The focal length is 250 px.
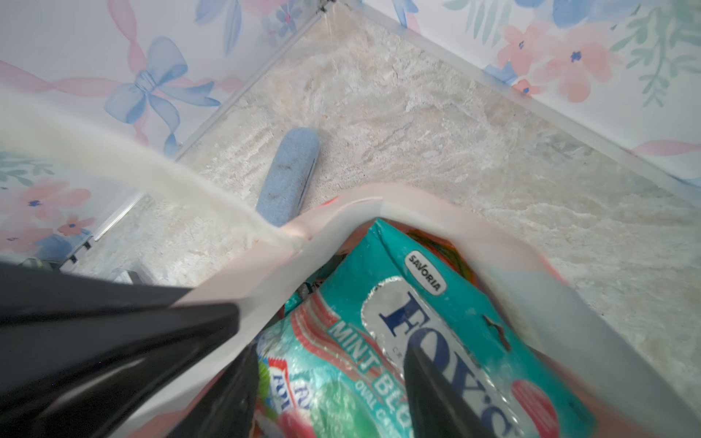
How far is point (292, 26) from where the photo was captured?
52.6 centimetres

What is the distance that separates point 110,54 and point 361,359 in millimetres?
473

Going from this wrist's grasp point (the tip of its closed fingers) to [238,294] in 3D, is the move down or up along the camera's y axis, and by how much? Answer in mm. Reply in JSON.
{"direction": "up", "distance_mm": 25}

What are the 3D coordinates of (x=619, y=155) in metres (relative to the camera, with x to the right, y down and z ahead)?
(0.401, -0.083, 0.345)

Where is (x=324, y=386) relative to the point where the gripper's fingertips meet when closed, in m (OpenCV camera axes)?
(-0.003, 0.031, 0.033)

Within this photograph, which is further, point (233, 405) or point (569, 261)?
point (569, 261)

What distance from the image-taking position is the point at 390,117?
400mm

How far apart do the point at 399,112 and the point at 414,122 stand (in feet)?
0.10

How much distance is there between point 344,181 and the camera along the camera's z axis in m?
0.38

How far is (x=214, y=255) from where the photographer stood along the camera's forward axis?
0.37 metres

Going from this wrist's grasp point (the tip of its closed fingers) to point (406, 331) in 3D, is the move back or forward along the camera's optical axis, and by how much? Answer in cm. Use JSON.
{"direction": "forward", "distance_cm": 2.5}

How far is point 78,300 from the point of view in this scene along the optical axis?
0.07 meters

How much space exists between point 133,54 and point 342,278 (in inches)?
17.64

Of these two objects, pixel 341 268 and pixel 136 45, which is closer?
pixel 341 268

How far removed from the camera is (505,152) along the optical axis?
1.185ft

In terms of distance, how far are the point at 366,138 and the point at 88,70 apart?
0.39 m

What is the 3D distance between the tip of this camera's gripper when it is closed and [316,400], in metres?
0.05

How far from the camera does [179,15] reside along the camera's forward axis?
0.37 m

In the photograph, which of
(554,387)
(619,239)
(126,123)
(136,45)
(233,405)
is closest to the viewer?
(233,405)

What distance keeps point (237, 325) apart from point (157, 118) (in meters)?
0.48

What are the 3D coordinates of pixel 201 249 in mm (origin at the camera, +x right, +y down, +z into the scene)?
(-201, 44, 379)

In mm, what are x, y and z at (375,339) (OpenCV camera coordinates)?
(21, 56, 122)

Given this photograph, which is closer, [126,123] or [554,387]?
[554,387]

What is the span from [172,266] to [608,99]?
0.66m

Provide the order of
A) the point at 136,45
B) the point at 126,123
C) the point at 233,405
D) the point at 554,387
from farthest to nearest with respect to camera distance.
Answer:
the point at 126,123, the point at 136,45, the point at 554,387, the point at 233,405

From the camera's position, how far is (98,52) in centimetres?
32.6

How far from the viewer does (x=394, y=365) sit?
12.1 centimetres
